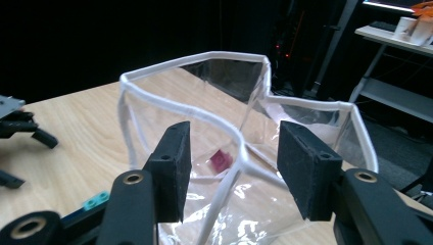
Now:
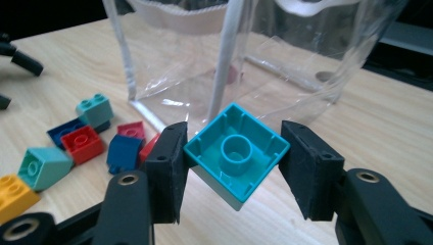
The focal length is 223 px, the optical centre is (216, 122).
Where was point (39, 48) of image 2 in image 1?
[56, 113]
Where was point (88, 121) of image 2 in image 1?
hidden
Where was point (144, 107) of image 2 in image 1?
hidden
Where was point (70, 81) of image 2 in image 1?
[80, 156]
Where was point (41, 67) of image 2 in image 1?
[56, 142]
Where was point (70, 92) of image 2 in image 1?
[78, 170]
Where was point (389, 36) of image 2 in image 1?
[383, 96]
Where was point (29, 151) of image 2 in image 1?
out of view
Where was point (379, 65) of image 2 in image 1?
[374, 121]
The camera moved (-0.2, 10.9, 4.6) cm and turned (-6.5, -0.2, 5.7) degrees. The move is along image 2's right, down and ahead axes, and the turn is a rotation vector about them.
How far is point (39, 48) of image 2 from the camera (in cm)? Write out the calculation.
Same point in image 1: (56, 113)
Lens distortion: small
With the camera's turn undone = (56, 113) rotated by (6.5, 0.2, -5.7) degrees = (55, 104)
Parallax in y = 104 - 48 = 56 px
Pixels from centre = 104 - 122 = -18 px
Depth = (focal length * move down - pixels from centre * move ahead) / parallax = (223 * 10.9 - (-18) * 4.6) / 56 = (2430.7 - (-82.8)) / 56 = 2513.5 / 56 = 44.9 cm
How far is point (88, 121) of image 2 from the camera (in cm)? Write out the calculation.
Same point in image 1: hidden, so can't triangulate
Depth by eye: about 26.0 cm
